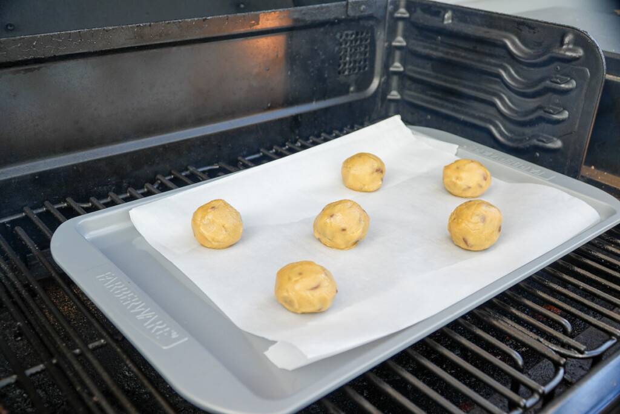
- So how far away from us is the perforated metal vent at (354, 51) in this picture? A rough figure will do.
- 935 millimeters.
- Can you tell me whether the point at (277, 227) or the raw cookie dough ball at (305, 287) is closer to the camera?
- The raw cookie dough ball at (305, 287).
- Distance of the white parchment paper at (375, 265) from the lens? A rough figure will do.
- 692 millimeters.
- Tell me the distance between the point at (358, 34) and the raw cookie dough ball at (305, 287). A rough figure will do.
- 400 millimeters.
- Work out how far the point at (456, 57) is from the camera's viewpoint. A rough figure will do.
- 909 millimeters.
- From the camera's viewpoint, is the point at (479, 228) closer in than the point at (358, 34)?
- Yes.
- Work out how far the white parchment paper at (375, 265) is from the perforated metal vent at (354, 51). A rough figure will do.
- 325 millimeters.
